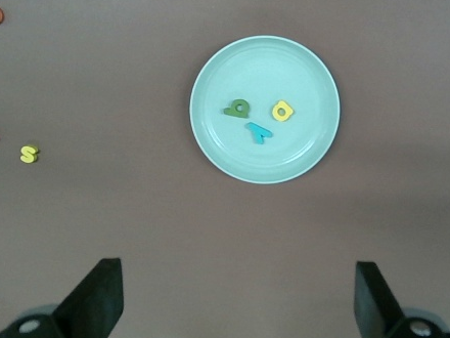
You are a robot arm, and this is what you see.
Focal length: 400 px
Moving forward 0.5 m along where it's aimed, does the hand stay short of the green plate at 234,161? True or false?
False
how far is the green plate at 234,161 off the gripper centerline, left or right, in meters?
Around 0.033 m to the left.
